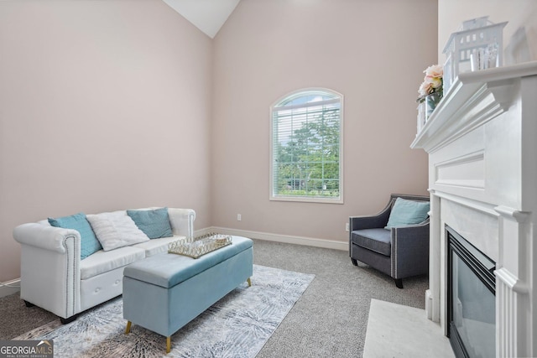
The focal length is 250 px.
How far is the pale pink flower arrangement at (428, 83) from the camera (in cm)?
155.8
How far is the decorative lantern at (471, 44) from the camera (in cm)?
97.3
